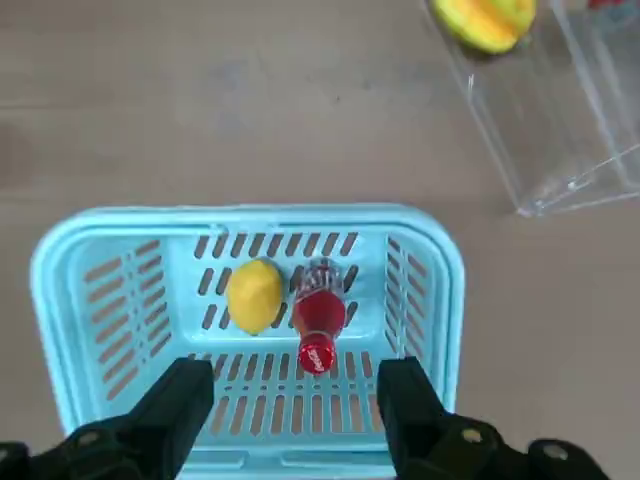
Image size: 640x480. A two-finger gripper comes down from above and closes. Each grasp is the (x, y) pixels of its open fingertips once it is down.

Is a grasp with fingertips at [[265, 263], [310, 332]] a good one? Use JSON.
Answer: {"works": false, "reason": "finger_hits_object"}

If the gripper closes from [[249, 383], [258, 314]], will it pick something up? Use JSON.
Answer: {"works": false, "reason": "misses"}

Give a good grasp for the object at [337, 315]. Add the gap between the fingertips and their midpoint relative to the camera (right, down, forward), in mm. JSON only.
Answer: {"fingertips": [[284, 366], [347, 309]], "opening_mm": 74, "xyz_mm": [-6, 78, 321]}

